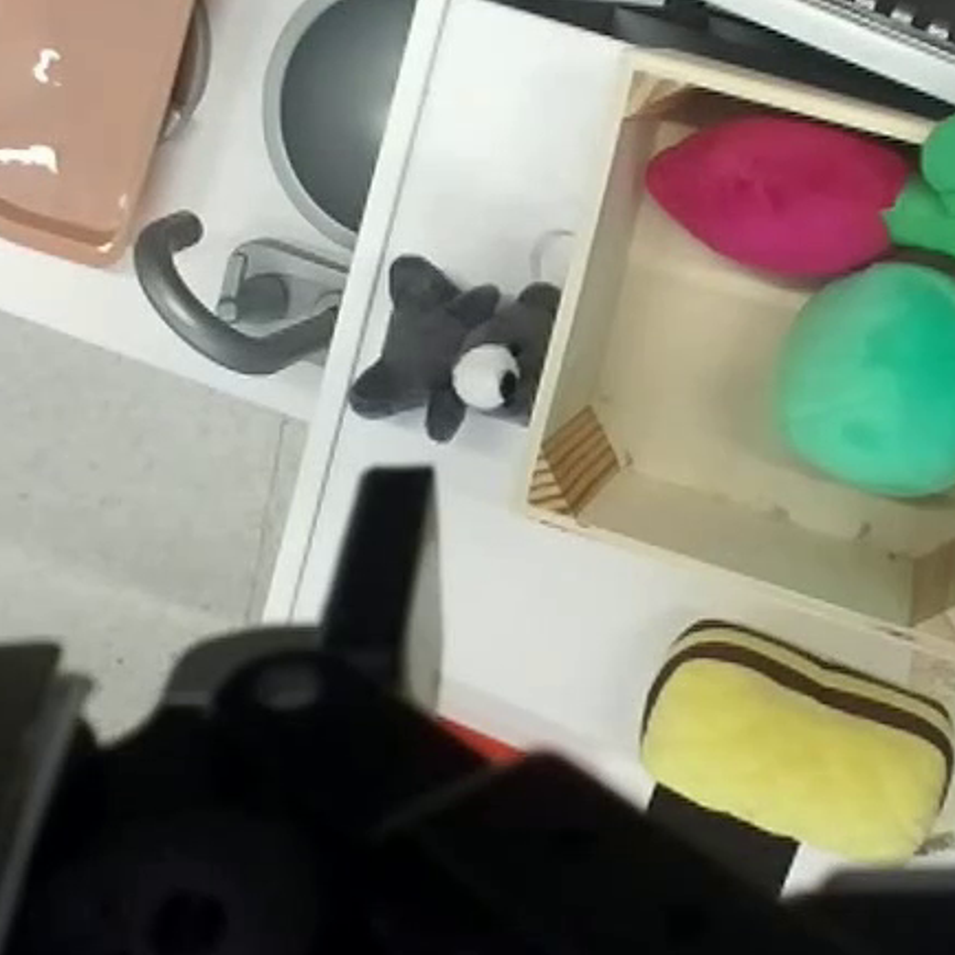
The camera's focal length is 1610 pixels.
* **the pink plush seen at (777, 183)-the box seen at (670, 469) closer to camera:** the pink plush
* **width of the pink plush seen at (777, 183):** 4.2 centimeters
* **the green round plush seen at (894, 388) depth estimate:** 41.3 centimeters
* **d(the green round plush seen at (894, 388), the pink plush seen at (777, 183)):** 6.1 centimeters
